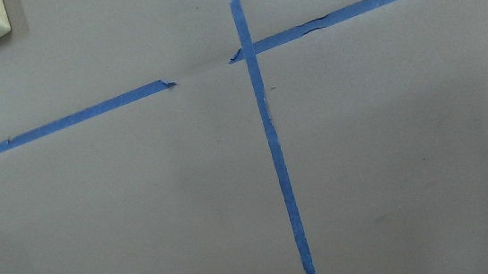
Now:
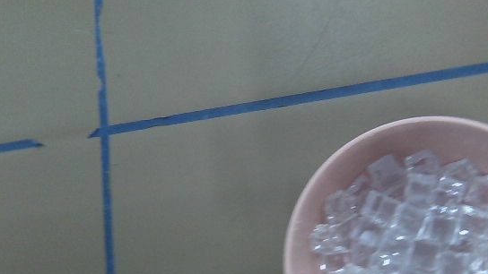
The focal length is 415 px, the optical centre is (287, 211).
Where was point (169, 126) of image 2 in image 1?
[330, 27]
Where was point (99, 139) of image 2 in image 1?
[244, 61]
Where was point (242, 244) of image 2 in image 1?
[454, 150]
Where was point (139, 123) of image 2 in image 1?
[291, 31]
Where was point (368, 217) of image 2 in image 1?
out of view
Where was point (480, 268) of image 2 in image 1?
out of view
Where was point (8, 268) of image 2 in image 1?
[169, 233]
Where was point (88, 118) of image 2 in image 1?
[226, 40]
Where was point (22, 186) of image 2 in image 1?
[164, 137]
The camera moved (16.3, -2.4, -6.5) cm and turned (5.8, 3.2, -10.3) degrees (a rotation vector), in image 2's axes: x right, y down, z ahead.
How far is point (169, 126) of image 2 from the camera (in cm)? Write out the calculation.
In image 1: (330, 27)
Lens distortion: small
With the camera's turn undone = (330, 27) rotated by (-5.8, -3.2, 10.3) degrees = (333, 84)
Shift in x = 333 − 169 = 164 px
Pixels from centre = 333 − 287 = 46 px
Depth = (focal length × move right − pixels from centre × move ahead) ÷ shift = (415 × 16.3 − 46 × (-6.5)) ÷ 164 = (6764.5 − (-299)) ÷ 164 = 7063.5 ÷ 164 = 43.1 cm
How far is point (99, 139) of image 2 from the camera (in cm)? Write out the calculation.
In image 1: (244, 61)
Lens distortion: small
With the camera's turn undone = (244, 61) rotated by (-5.8, -3.2, 10.3) degrees = (245, 99)
Shift in x = 245 − 99 = 146 px
Pixels from centre = 245 − 287 = -42 px
Depth = (focal length × move right − pixels from centre × move ahead) ÷ shift = (415 × 16.3 − (-42) × (-6.5)) ÷ 146 = (6764.5 − 273) ÷ 146 = 6491.5 ÷ 146 = 44.5 cm
